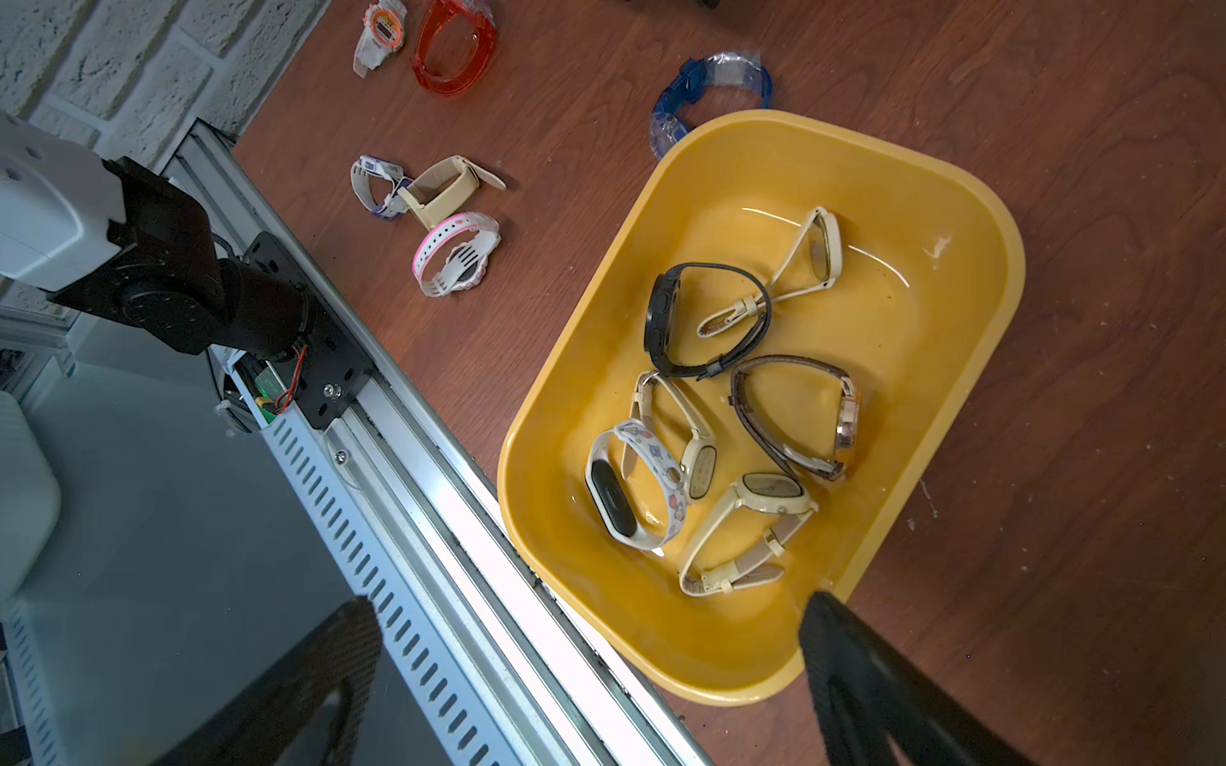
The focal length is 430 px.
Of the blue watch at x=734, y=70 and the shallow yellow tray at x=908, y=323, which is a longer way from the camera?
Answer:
The blue watch sits farther back.
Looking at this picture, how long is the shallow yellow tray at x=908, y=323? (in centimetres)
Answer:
Around 24.2 centimetres, longest side.
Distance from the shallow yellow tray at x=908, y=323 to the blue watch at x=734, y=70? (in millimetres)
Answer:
Best guess: 184 millimetres.
